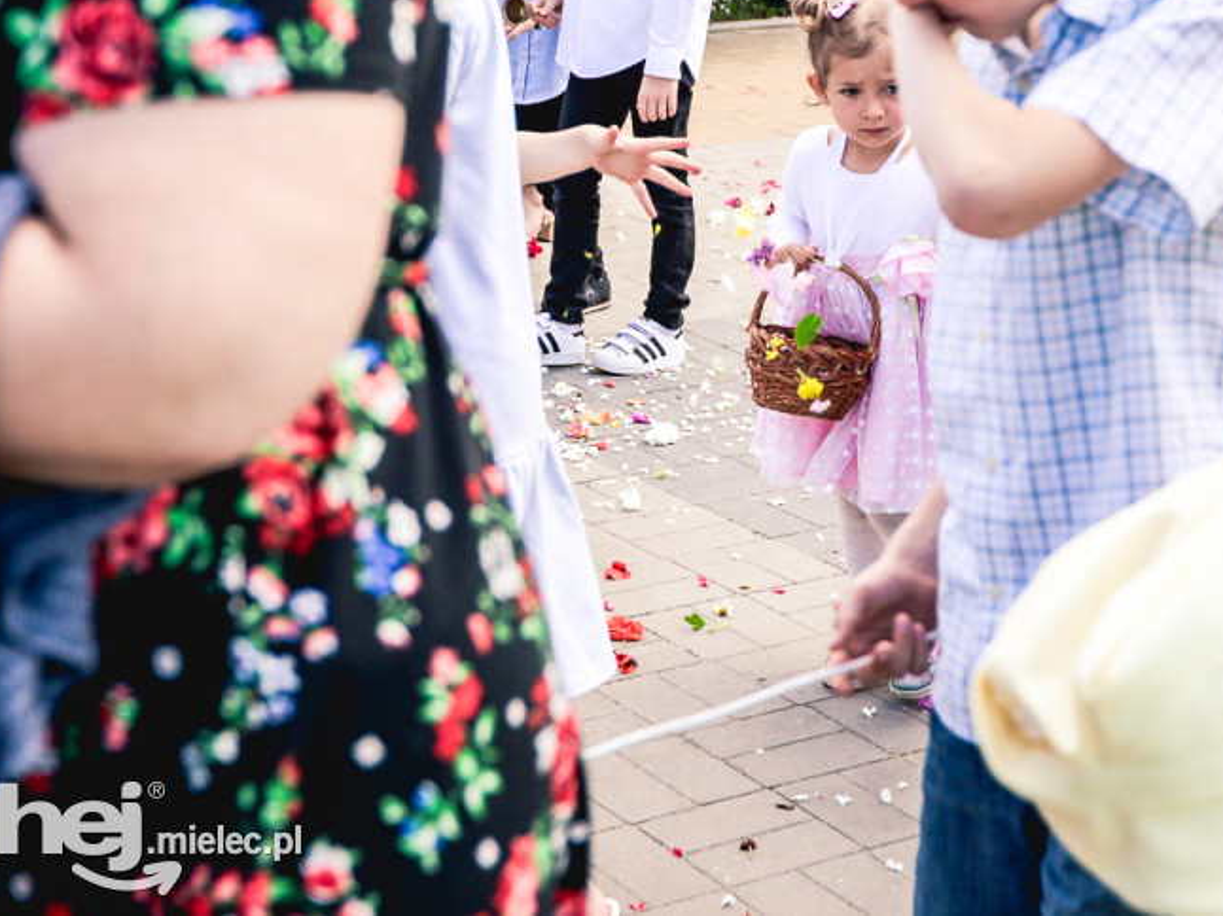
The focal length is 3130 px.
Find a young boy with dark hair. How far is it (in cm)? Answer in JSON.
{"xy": [1049, 188], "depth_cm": 251.2}
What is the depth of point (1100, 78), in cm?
254.1
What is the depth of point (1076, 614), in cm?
214.8
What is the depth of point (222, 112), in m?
1.916
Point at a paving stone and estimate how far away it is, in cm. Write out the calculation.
Position in the image: (720, 822)
Edges: (646, 833), (796, 809)
Size in pixels = sqrt((796 - 646)**2 + (833 - 809)**2) = 152 px
True size ~ 18.4 cm
Distance = focal length * true size / size in pixels = 3130 * 18.4 / 152 = 378.9 cm
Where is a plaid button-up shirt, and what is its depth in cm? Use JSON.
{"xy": [1116, 265], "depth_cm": 258.5}
